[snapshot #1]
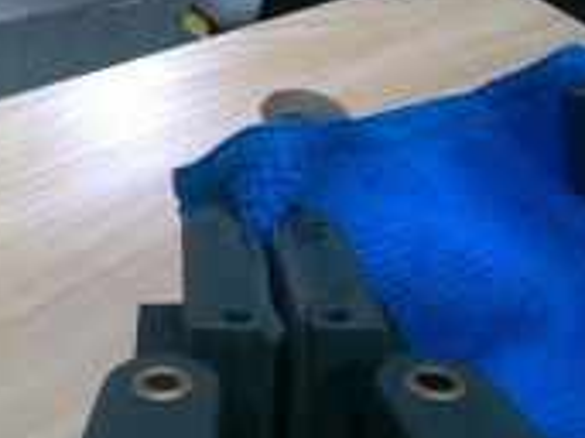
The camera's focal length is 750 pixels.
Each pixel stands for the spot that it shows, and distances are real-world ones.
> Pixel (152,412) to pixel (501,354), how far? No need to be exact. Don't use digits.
Eight centimetres
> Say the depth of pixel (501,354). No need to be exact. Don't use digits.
Thirteen centimetres
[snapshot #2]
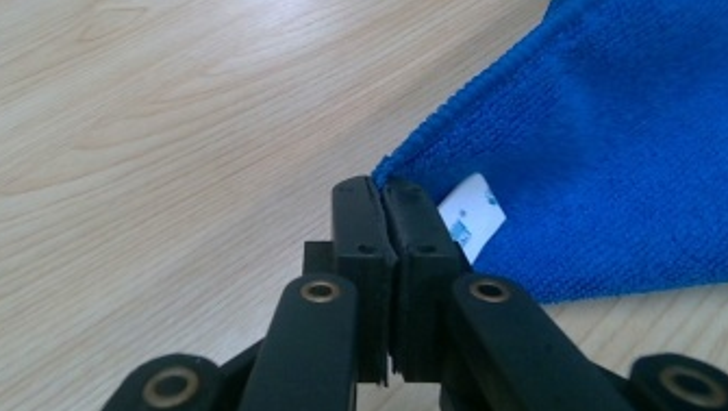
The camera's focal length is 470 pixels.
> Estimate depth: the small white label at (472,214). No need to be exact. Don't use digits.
Twelve centimetres
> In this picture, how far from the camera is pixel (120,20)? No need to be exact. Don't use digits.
Nineteen centimetres
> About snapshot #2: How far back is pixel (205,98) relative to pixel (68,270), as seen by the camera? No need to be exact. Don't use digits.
Three centimetres
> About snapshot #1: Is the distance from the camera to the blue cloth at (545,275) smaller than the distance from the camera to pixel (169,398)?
No
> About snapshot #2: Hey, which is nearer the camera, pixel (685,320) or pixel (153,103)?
Pixel (685,320)
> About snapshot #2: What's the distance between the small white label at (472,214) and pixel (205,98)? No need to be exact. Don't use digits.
Eleven centimetres
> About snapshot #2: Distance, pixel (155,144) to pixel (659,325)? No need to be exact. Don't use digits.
Seventeen centimetres
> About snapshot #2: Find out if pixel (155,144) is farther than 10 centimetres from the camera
Yes
